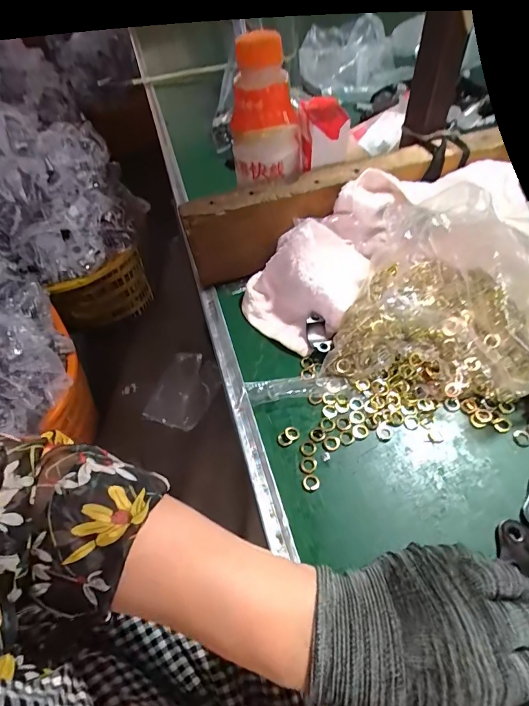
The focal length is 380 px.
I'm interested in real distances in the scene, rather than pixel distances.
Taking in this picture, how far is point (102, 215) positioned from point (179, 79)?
45.2 centimetres

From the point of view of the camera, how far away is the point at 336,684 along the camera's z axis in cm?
19.4

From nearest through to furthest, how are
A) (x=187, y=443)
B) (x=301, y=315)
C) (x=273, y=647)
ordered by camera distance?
(x=273, y=647), (x=301, y=315), (x=187, y=443)

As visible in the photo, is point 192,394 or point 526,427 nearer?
point 526,427

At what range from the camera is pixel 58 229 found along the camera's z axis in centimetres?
116.6

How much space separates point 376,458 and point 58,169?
1.256 meters

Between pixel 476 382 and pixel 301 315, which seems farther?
pixel 301 315

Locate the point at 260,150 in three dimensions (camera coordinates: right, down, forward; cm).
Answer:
(-0.3, -19.6, 37.2)

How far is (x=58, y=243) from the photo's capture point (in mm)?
1140

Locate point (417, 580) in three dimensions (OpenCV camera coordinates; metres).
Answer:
(0.083, 0.124, 0.210)

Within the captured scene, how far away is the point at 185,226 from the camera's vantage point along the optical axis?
37.0 centimetres

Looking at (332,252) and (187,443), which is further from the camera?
(187,443)

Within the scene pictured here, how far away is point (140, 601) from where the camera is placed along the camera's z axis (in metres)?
0.214

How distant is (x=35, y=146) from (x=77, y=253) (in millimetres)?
331

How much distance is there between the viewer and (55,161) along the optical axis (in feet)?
3.763

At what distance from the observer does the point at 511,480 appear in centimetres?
28.9

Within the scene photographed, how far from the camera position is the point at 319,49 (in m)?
0.733

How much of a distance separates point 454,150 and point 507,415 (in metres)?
0.263

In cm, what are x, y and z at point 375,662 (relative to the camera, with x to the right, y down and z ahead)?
(5.5, 15.4, 19.2)

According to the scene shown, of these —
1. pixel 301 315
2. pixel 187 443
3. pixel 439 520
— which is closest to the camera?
pixel 439 520

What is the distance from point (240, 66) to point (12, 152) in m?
1.250

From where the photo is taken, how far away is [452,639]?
18.7 cm

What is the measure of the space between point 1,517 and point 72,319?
1334 mm
